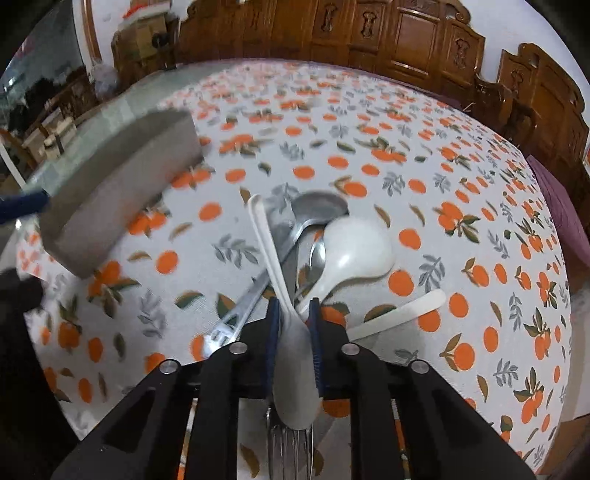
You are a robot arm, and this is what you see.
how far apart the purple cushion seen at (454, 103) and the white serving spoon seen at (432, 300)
about 1092 millimetres
